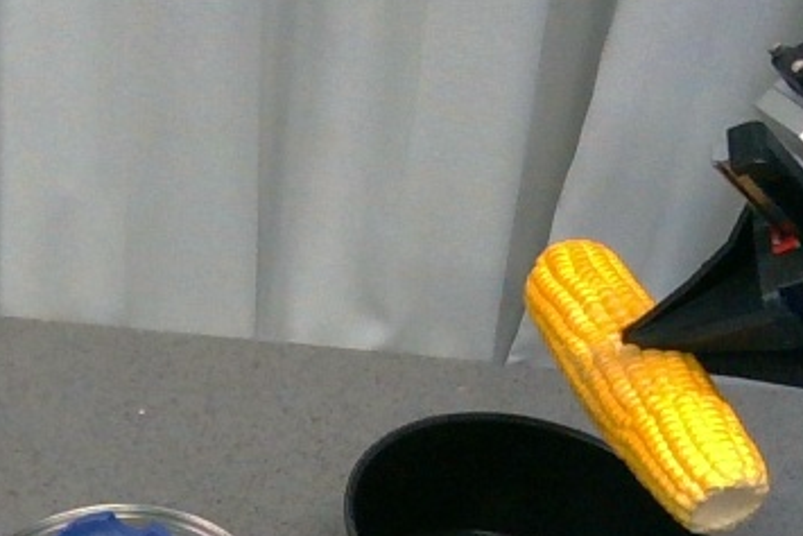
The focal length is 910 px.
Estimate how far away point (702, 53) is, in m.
0.566
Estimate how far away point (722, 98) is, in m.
0.591
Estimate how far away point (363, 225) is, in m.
0.660
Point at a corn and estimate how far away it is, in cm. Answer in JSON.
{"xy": [650, 399], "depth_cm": 33.9}
